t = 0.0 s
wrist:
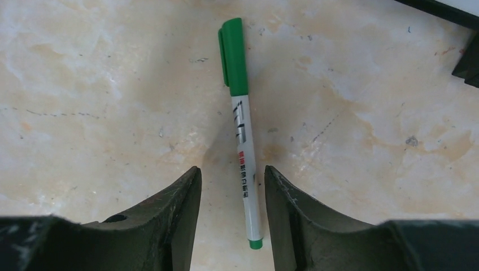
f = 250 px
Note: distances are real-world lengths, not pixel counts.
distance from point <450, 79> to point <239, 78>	0.123m
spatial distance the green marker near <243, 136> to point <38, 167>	0.145m
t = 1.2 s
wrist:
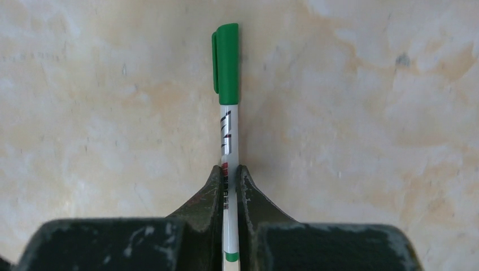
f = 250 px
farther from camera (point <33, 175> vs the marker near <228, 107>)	point <33, 175>
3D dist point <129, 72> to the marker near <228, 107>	0.065m
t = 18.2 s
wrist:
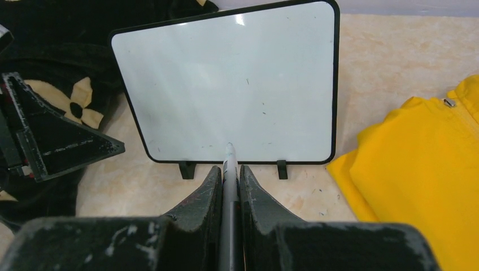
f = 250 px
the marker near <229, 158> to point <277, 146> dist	0.184m
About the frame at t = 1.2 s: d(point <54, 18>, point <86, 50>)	0.026m
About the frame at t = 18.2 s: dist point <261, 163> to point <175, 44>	0.204m
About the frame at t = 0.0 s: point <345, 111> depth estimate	0.148m
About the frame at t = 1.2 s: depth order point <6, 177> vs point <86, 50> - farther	point <6, 177>
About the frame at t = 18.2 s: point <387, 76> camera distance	0.425m
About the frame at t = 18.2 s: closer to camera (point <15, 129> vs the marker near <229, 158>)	the marker near <229, 158>
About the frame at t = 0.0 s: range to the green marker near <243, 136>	0.147m
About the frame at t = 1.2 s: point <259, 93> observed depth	0.141m
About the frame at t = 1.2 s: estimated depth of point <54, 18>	0.143m
